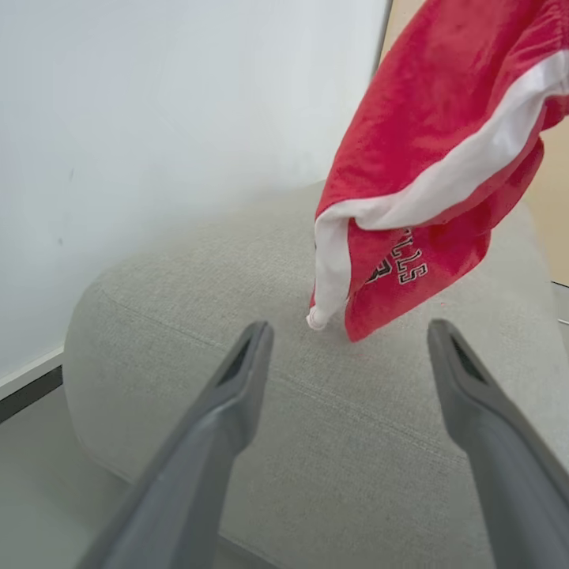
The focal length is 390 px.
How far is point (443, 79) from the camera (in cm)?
20.8
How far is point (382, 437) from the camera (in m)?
0.318
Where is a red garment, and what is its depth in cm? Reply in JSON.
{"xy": [488, 69], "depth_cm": 19.5}
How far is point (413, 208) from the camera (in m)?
0.216
